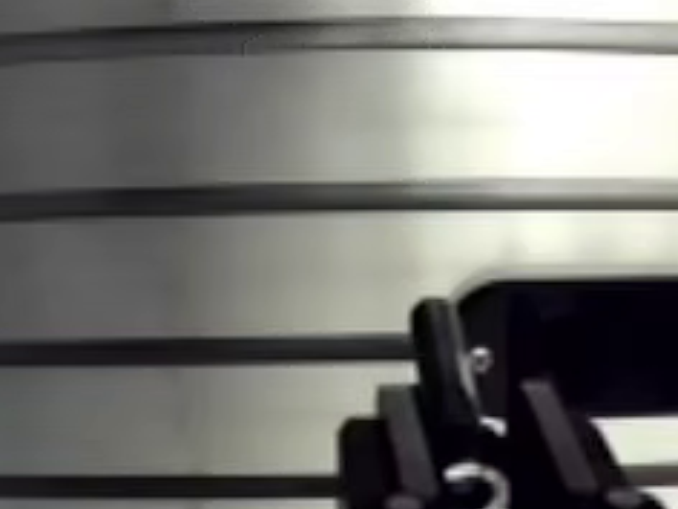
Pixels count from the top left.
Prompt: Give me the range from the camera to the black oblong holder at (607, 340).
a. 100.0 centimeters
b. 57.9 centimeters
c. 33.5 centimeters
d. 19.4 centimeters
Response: c

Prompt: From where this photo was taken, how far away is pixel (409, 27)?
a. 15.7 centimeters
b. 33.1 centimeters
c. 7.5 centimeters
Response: b

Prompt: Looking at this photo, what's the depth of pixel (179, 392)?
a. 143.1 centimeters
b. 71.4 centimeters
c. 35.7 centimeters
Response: c

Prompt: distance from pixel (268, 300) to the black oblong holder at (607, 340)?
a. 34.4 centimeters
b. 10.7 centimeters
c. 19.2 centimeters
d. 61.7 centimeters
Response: b

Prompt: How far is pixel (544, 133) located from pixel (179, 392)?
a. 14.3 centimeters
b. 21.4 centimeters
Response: a

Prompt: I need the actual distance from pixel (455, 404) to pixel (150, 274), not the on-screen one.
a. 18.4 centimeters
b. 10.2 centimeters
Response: a

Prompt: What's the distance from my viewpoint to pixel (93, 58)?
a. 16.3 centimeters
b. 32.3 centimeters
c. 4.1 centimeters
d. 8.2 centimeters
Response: b

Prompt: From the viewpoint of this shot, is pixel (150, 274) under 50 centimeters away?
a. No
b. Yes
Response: b

